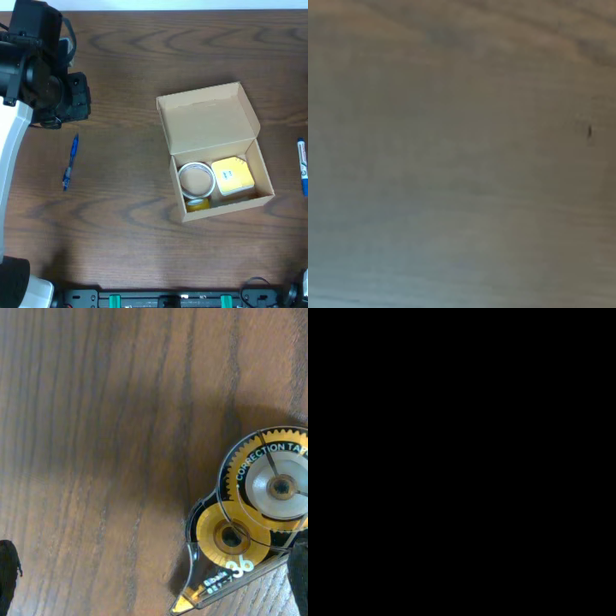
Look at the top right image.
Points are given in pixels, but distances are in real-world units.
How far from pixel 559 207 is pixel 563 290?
49 millimetres

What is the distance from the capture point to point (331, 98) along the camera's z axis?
0.348 metres

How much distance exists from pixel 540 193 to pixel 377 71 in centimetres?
11.1

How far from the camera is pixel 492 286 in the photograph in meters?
0.375

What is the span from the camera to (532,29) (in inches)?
14.53

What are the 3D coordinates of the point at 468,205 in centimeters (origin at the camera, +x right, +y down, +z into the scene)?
(0.3, 2.9, 36.8)

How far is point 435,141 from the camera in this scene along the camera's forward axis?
0.361m

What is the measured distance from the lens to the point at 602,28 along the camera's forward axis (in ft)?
1.241

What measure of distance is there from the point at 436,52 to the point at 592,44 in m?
0.086

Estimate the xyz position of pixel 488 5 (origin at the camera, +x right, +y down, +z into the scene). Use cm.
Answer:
(1.3, -7.6, 36.3)

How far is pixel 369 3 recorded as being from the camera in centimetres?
34.9

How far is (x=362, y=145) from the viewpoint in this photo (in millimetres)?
353

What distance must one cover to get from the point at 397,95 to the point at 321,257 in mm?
94

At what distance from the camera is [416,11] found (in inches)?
13.95

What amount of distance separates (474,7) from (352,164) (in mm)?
103

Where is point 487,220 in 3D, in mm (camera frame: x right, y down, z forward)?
(13, 37, 371)

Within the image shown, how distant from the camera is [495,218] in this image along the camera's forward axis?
372 mm

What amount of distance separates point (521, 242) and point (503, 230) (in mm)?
13
